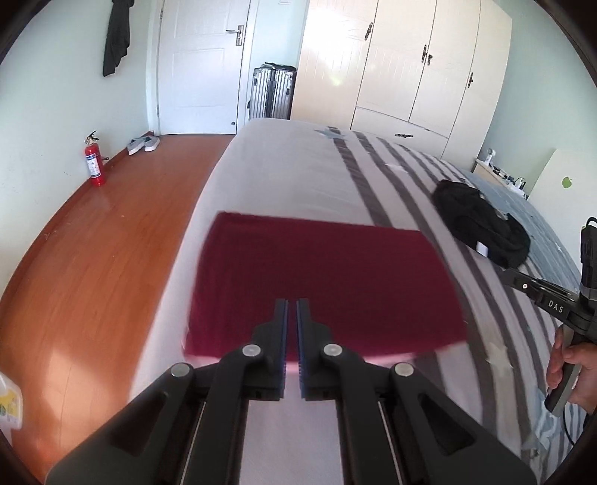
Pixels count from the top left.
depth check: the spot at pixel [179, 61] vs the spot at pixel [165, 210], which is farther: the spot at pixel [179, 61]
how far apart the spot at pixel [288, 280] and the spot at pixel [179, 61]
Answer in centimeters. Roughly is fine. 209 centimeters
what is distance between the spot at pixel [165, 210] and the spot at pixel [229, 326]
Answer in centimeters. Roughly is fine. 109 centimeters
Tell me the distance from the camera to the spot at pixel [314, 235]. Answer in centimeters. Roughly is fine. 28 centimeters
